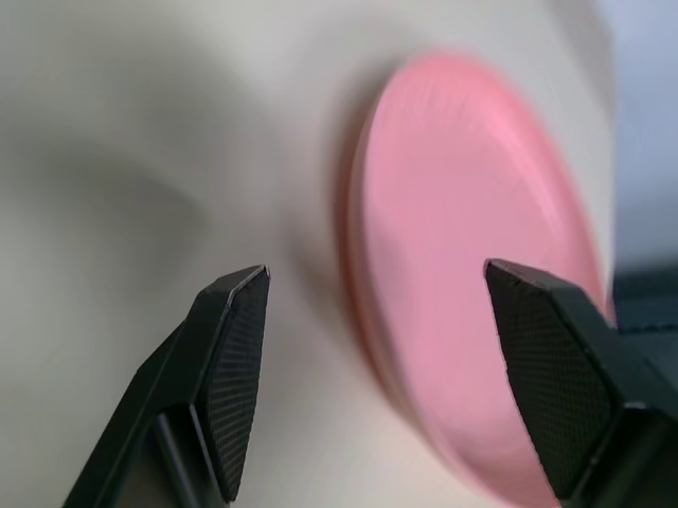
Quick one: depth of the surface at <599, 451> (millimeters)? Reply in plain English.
The depth of the surface at <599, 451> is 63 mm.
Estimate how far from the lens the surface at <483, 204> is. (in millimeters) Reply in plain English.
The depth at the surface at <483, 204> is 226 mm.
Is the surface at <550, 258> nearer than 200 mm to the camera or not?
No
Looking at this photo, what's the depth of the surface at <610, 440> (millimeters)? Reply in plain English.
In camera coordinates, the surface at <610, 440> has a depth of 61 mm.
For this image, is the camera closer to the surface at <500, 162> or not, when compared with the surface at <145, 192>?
No
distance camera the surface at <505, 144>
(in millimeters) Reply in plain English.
The camera sees the surface at <505, 144> at a depth of 238 mm.
